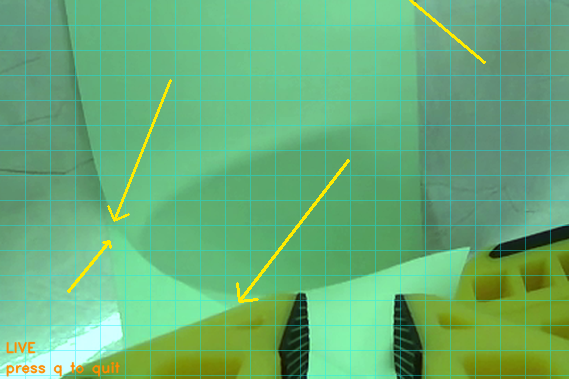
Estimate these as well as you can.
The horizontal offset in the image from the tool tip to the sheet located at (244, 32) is 2.6 cm left.
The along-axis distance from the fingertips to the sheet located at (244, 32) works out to 6.3 cm.
